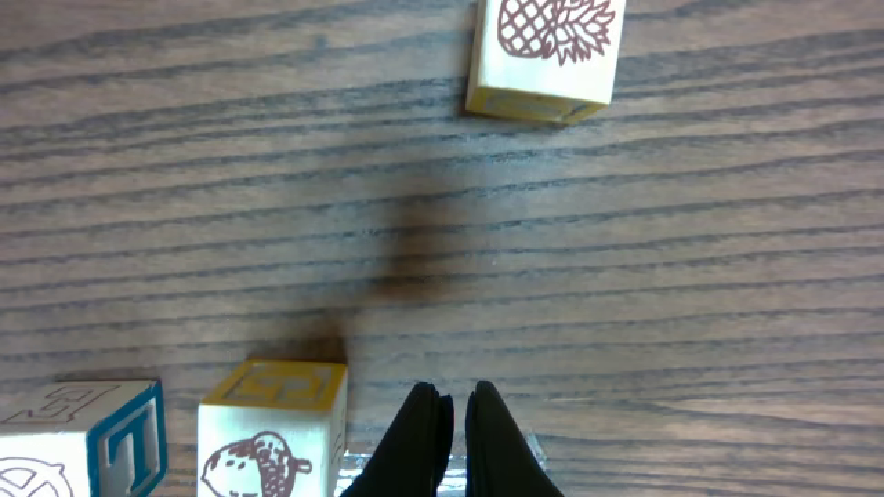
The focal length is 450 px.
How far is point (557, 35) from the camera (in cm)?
9.5
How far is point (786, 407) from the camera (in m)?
0.14
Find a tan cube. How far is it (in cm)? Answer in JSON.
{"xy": [274, 409], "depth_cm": 10.3}
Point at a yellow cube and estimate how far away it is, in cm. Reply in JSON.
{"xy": [547, 40], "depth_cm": 9.5}
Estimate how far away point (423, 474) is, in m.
0.06
